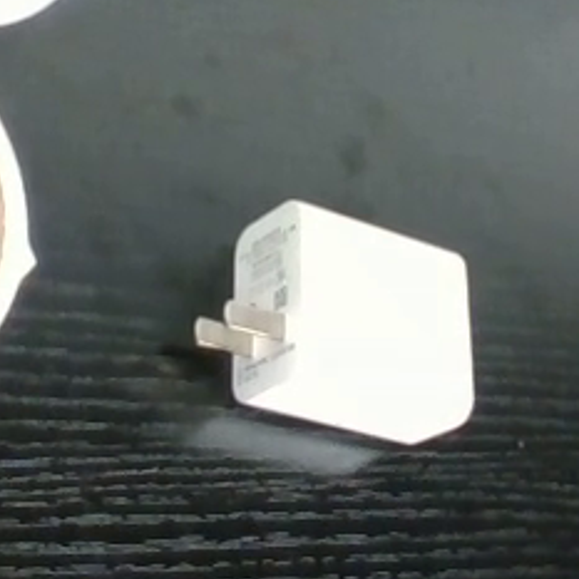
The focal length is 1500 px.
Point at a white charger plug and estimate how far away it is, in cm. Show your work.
Pixel: (351, 324)
Edge pixels: (235, 292), (474, 361)
Apparent size = sqrt((474 - 235)**2 + (361 - 292)**2) = 249 px
Physical size ~ 6.2 cm
Distance from the camera = focal length * physical size / apparent size = 1500 * 6.2 / 249 = 37.3 cm
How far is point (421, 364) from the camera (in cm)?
36.1
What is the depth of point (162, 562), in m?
0.336
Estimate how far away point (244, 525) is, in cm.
35.3
